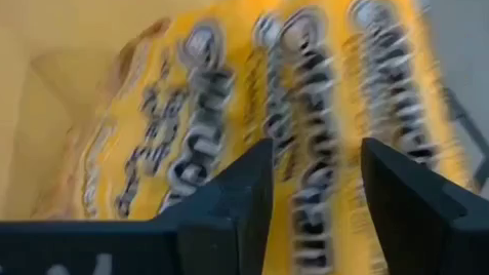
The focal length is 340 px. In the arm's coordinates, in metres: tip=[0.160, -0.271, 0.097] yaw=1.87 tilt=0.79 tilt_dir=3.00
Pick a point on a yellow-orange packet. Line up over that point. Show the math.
Yellow-orange packet: at (318, 138)
Spot straight below the gripper: (318, 150)
Offset right in the image ~ 0.001 m
Offset up in the image ~ 0.005 m
Image right, in the arm's axes = (cos(yaw), sin(yaw)) = (cos(1.87), sin(1.87)) = (-0.295, 0.956)
Image up, in the arm's axes = (-sin(yaw), cos(yaw)) = (-0.956, -0.295)
Move = offset right * image right + offset up * image up = 0.001 * (-0.295, 0.956) + 0.005 * (-0.956, -0.295) = (-0.005, -0.001) m
Target = tip + move = (0.160, -0.271) + (-0.005, -0.001) = (0.155, -0.272) m
Distance to move = sqrt((-0.005)**2 + (-0.001)**2) = 0.005 m
Lined up before moving (within 0.02 m)? 0.005 < 0.02, so yes
